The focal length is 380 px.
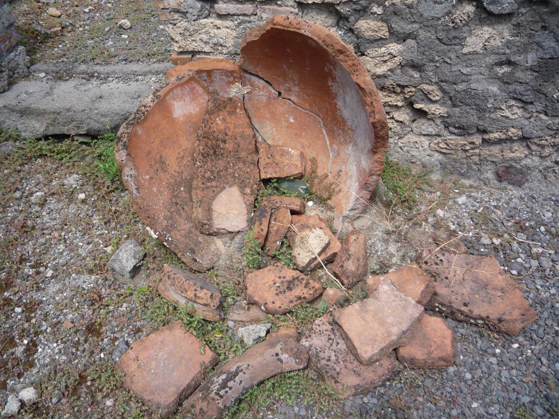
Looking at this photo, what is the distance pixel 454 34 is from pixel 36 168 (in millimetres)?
3499

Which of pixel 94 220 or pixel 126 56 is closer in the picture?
pixel 94 220

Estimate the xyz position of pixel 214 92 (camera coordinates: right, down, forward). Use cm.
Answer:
(-46, -84, 274)

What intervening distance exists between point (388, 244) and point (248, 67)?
1591 mm

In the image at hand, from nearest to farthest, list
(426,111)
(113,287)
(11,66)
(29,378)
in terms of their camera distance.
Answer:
(29,378), (113,287), (426,111), (11,66)

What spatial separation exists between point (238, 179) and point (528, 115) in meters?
2.24

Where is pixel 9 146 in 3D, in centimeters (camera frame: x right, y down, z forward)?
(-242, -56, 342)

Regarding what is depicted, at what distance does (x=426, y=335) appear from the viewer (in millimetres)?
2174

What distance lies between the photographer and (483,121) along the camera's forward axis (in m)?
2.97

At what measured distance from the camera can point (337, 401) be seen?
6.64 ft

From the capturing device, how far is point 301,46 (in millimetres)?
2465

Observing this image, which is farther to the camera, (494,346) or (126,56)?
(126,56)

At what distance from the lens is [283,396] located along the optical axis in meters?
2.04

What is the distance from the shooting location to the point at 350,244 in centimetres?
254

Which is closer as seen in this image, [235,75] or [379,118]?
[379,118]

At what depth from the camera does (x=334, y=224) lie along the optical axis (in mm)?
2799

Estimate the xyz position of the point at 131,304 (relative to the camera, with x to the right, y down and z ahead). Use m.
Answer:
(-0.95, 0.61, 2.46)

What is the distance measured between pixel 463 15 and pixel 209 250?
2365 mm

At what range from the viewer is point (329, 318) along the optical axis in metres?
2.28

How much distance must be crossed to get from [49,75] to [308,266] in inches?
134

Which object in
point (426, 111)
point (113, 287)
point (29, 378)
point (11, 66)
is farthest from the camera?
point (11, 66)

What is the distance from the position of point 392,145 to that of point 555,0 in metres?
1.40

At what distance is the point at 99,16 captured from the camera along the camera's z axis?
4.88m
